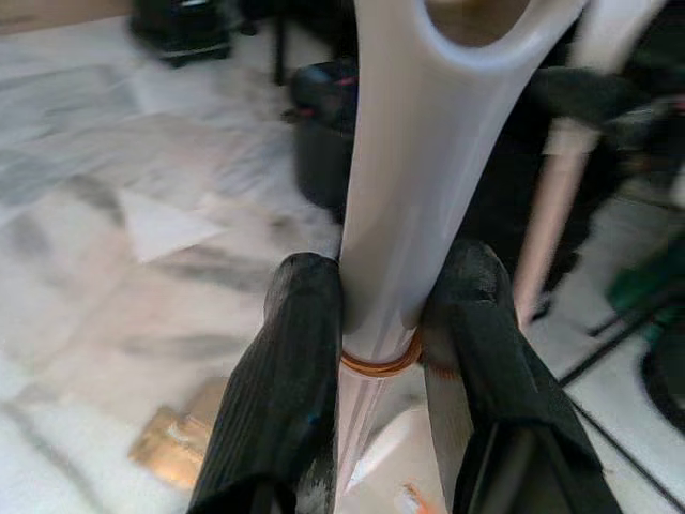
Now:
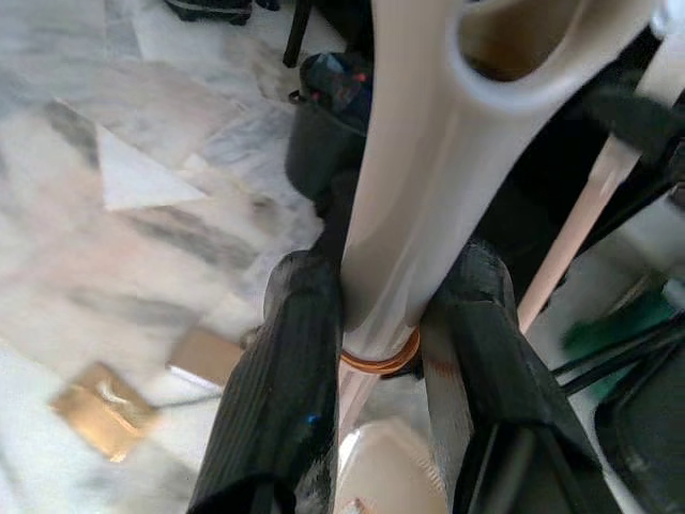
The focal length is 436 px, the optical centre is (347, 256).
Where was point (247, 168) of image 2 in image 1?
[259, 193]
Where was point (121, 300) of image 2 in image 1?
[169, 342]
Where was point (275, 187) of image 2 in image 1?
[289, 205]
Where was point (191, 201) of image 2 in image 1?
[213, 236]
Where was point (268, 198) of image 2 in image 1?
[284, 217]
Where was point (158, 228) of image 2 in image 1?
[190, 268]
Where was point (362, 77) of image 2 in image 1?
[350, 81]
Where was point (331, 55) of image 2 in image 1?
[313, 66]
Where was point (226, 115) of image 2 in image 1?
[230, 147]
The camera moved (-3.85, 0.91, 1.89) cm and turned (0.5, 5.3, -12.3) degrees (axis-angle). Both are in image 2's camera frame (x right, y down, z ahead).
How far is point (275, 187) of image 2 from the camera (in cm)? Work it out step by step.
Match in image 1: (289, 205)
Lens distortion: small
Corrected for the turn = (289, 205) rotated by (-0.5, -5.3, 12.3) degrees = (260, 192)
Parallax in x = 260 − 275 = -15 px
Pixels from centre = 260 − 347 = -87 px
Depth = (focal length × move right − pixels from centre × move ahead) / parallax = (436 × (-3.85) − (-87) × 1.89) / (-15) = (-1678.6 − (-164.43)) / (-15) = -1514.17 / (-15) = 100.9 cm
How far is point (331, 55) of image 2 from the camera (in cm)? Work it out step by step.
Match in image 1: (313, 66)
Lens distortion: small
Corrected for the turn = (313, 66) rotated by (-0.5, -5.3, 12.3) degrees = (314, 62)
Parallax in x = 314 − 331 = -17 px
Pixels from centre = 314 − 347 = -33 px
Depth = (focal length × move right − pixels from centre × move ahead) / parallax = (436 × (-3.85) − (-33) × 1.89) / (-17) = (-1678.6 − (-62.37)) / (-17) = -1616.23 / (-17) = 95.1 cm
